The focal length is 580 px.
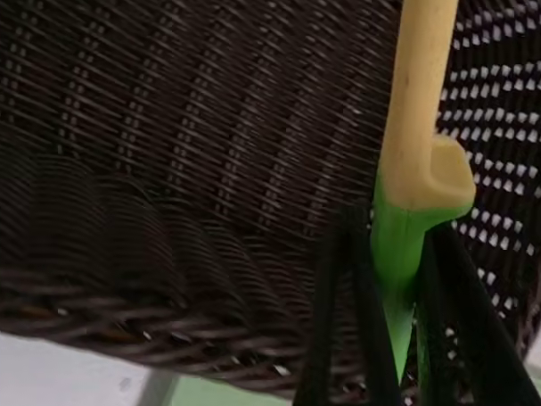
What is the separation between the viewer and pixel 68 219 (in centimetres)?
17.9

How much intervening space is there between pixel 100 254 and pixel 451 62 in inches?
7.50

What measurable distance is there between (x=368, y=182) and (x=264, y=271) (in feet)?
0.293

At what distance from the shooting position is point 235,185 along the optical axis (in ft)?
0.837

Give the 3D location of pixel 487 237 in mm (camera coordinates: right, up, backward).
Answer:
(88, -14, -224)

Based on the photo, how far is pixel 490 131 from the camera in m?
0.243

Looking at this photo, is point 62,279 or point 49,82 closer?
point 62,279

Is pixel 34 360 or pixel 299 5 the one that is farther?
pixel 299 5

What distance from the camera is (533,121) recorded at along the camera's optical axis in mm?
226

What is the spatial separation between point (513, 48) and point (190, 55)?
13.8 centimetres

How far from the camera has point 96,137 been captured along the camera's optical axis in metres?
0.231

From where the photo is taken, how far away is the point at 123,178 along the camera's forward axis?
0.761 feet

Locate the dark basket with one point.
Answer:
(39, 99)

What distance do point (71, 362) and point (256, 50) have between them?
15.2 cm

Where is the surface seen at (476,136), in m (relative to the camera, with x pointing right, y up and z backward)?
(0.092, 0.030, -0.249)

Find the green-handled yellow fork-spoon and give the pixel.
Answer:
(417,99)

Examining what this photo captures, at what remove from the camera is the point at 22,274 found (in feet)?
0.462

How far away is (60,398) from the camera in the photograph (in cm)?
24.1
